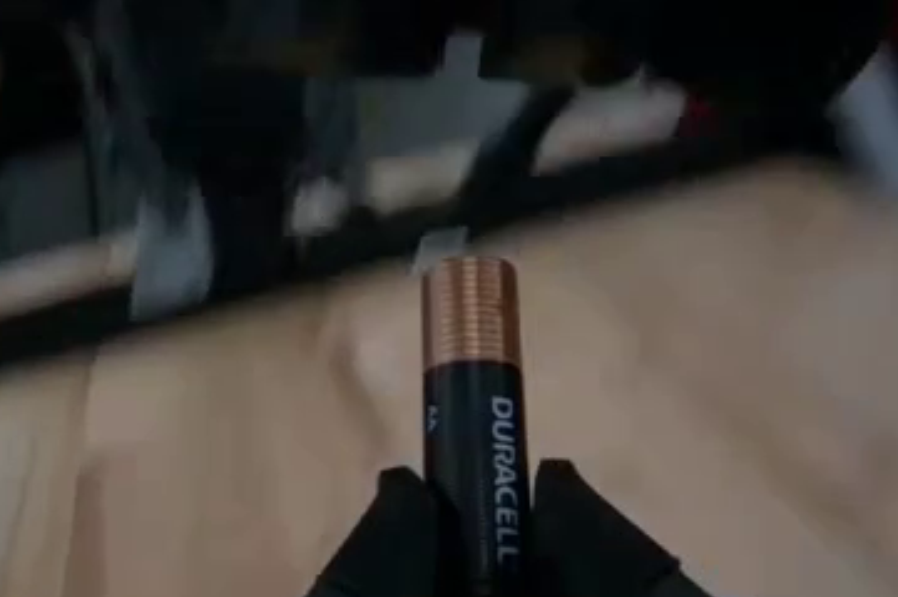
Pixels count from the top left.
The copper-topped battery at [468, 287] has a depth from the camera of 11 cm.
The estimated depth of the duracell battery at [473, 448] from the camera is 10 cm.
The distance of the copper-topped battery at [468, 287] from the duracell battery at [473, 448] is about 2 cm.
